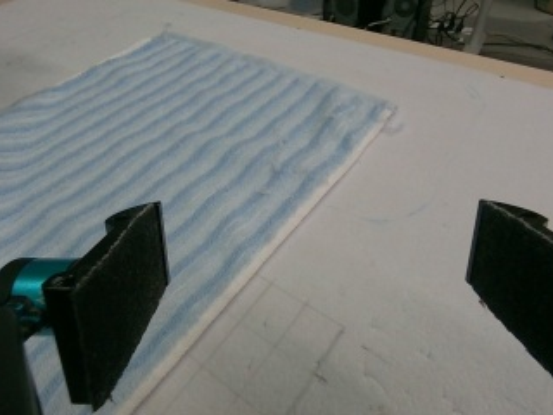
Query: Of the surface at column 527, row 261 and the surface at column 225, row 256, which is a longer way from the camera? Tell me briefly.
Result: I think the surface at column 225, row 256.
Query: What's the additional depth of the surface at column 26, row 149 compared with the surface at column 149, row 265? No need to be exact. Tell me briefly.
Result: Just about 17 cm.
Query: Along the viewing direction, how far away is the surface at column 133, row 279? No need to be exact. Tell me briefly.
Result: It's about 8 cm away.
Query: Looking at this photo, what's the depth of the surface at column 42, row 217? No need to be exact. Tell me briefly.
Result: I'd estimate 22 cm.
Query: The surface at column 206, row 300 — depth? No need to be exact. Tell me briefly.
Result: It's 18 cm away.
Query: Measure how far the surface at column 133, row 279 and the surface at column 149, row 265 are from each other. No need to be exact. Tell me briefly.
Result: Looks like 1 cm.
